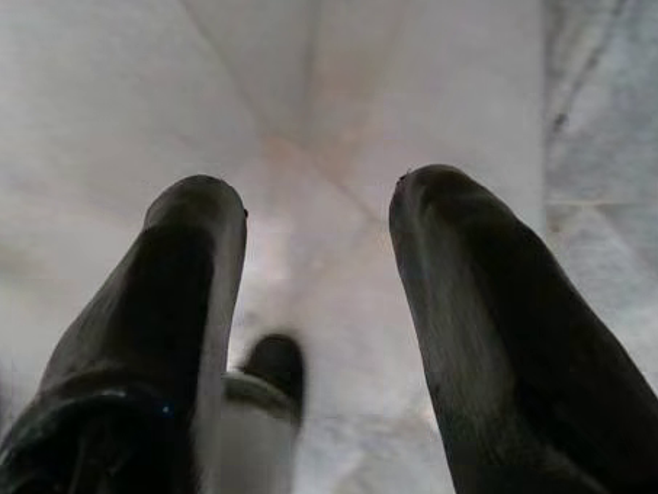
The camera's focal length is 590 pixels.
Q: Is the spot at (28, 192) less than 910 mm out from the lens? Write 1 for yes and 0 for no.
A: 1
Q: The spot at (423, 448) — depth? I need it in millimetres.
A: 639 mm
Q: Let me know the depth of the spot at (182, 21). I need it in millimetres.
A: 624 mm
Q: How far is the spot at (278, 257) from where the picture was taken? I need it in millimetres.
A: 630 mm
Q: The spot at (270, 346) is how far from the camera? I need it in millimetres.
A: 620 mm
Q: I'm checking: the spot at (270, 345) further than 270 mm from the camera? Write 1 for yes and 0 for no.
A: 1
